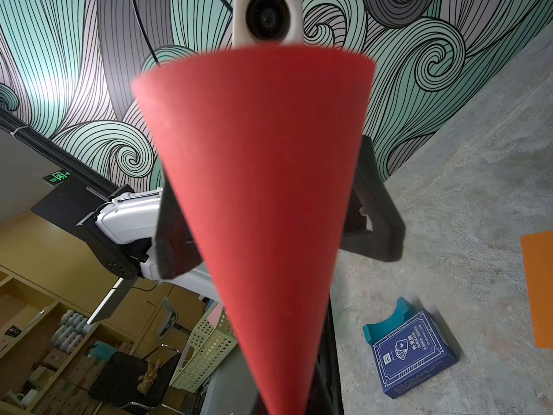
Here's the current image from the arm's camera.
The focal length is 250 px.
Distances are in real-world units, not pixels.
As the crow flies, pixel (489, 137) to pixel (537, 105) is 6.6 cm.
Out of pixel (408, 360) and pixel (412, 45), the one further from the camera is pixel (412, 45).
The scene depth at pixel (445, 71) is 53.6 cm.
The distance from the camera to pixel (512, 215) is 29.5 cm.
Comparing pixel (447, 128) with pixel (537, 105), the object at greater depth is pixel (447, 128).
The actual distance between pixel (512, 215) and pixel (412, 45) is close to 40.7 cm.
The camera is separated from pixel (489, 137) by 39.6 cm.
